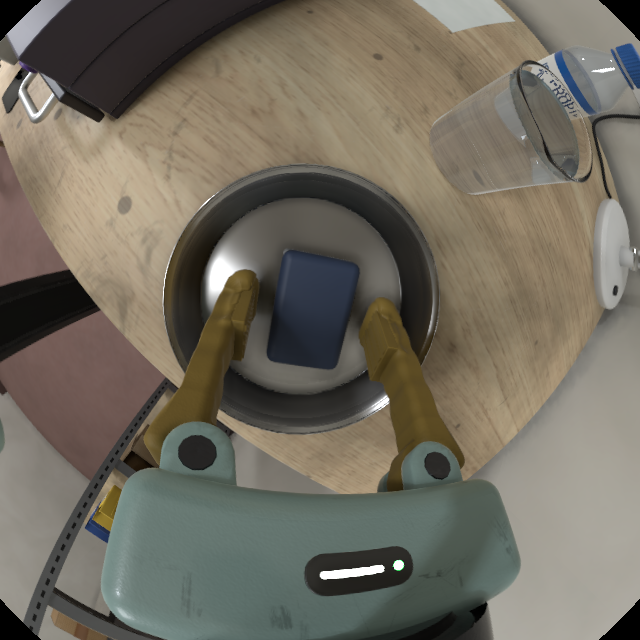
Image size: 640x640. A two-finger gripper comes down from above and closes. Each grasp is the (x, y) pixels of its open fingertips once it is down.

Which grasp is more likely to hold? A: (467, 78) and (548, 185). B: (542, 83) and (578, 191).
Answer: A

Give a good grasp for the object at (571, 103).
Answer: [[476, 73], [540, 200]]

